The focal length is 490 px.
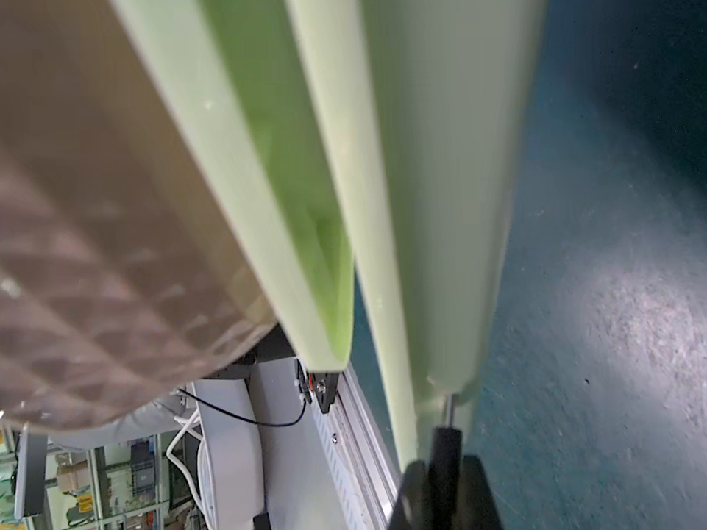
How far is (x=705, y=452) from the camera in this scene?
0.16 meters

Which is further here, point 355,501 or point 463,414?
point 355,501

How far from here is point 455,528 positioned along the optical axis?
0.277ft

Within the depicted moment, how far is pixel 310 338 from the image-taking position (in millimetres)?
80

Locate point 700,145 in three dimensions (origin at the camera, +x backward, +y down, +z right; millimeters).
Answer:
(-145, -37, 116)

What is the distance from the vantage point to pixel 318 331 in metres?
0.08

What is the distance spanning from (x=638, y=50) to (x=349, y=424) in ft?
1.38

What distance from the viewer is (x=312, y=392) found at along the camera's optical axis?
60.5 cm

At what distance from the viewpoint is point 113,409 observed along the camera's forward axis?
3.38 inches

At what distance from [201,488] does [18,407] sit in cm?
103.6

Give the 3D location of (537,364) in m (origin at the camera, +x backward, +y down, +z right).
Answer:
(-0.234, 0.045, 0.091)

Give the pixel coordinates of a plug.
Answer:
[444,439]

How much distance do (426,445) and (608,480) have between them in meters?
0.14

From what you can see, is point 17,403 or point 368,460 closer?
point 17,403

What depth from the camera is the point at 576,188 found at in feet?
0.65

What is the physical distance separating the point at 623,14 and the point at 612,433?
15.5 cm

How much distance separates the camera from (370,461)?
461mm
